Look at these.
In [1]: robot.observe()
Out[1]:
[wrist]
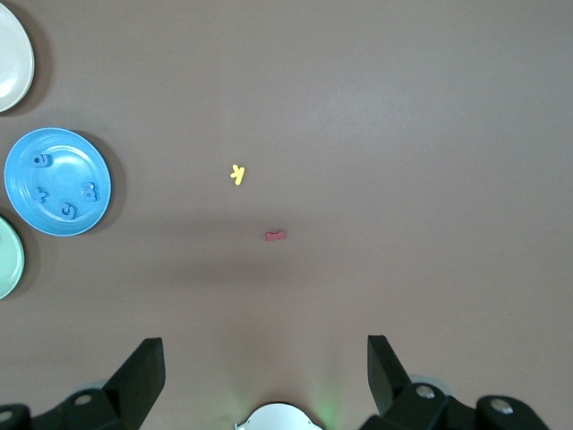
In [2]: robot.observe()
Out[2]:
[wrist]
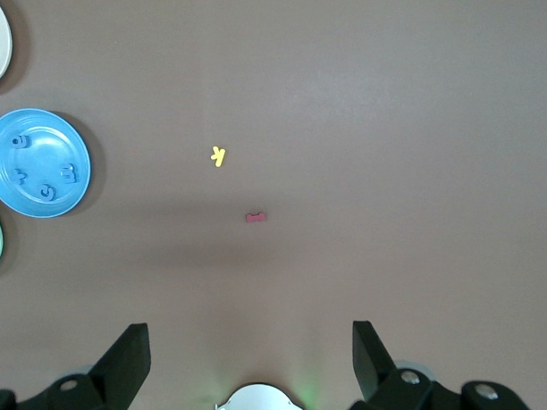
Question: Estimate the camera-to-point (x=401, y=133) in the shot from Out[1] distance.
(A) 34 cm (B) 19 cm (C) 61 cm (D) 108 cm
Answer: C

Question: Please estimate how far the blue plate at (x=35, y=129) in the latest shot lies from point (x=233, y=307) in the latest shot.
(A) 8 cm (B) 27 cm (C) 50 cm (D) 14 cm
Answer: C

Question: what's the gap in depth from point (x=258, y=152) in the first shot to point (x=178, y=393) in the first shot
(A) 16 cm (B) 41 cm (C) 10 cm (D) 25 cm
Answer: C

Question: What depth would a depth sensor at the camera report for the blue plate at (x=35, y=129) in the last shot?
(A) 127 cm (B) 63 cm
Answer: B

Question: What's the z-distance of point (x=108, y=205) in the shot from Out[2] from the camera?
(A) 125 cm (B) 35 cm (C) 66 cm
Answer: C

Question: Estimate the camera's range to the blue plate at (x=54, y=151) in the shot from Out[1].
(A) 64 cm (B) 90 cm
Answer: A

